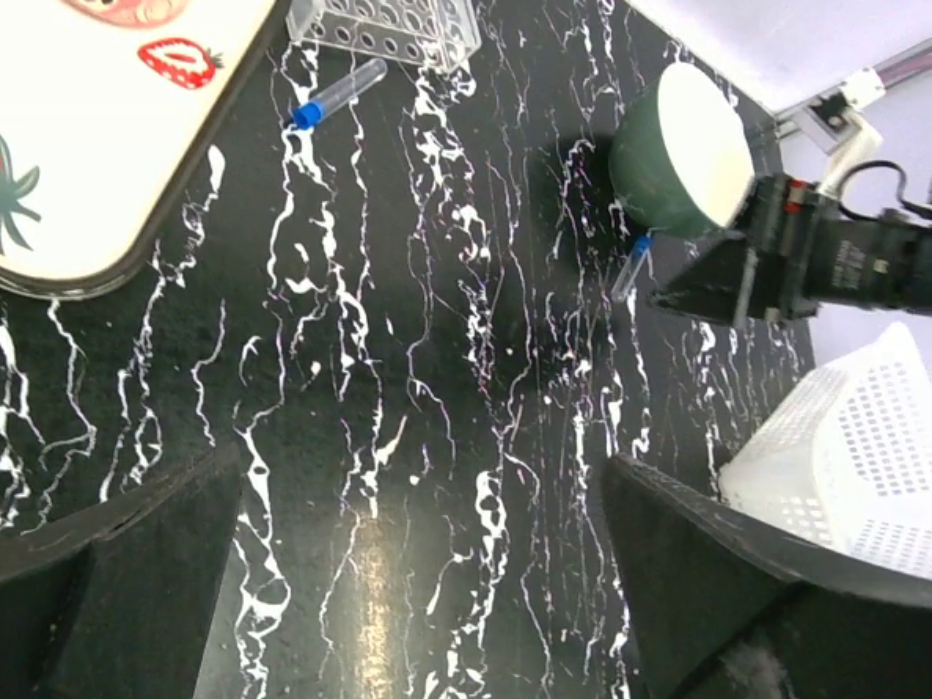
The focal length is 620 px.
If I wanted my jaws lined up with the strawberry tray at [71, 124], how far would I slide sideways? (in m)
The left/right gap between the gripper fingers and the strawberry tray at [71, 124] measures 0.168 m left.
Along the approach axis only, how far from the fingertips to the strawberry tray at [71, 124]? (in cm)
The remaining forward travel before the fingers are even with the strawberry tray at [71, 124] is 19.4 cm.
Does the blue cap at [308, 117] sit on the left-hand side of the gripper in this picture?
Yes.
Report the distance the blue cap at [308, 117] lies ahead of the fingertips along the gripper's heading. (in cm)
Looking down the gripper's axis, the fingertips are behind the blue cap at [308, 117] by 27.6 cm.
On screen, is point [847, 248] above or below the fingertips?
In the photo, point [847, 248] is above the fingertips.
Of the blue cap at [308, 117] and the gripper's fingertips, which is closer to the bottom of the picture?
The gripper's fingertips are closer to the bottom edge than the blue cap at [308, 117].
